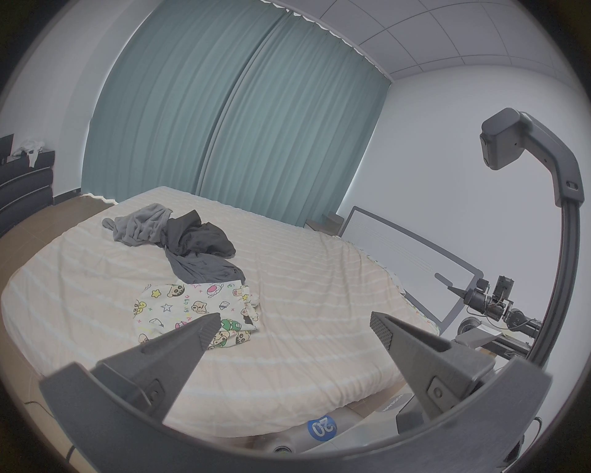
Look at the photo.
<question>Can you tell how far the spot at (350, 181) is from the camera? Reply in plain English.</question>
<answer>Depth: 6.8 ft.</answer>
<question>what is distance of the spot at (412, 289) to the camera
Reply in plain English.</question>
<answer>Close to 3.4 ft.</answer>
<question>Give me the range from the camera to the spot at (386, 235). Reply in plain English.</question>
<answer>Its depth is about 4.5 ft.</answer>
